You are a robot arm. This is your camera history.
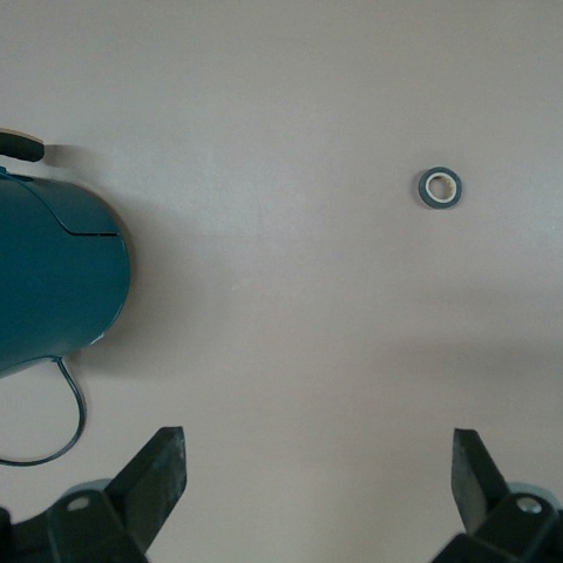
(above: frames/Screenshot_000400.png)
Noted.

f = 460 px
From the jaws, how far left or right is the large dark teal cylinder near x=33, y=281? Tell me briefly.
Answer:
28.1 cm left, approximately.
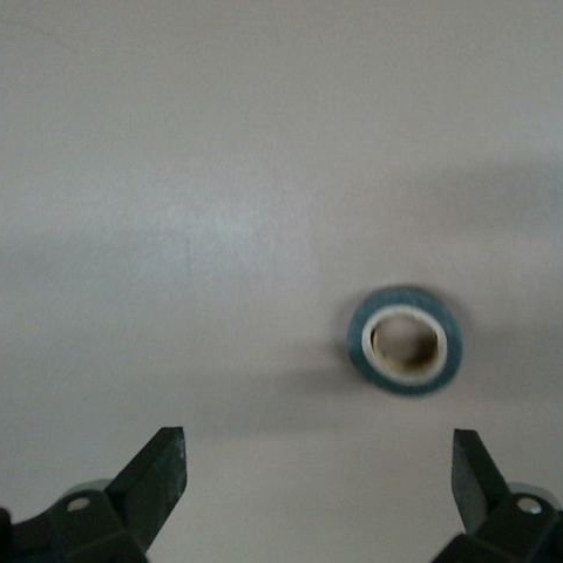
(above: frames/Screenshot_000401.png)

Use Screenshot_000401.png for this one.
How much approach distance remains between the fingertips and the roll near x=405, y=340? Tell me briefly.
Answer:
The roll near x=405, y=340 is 6.0 cm ahead.
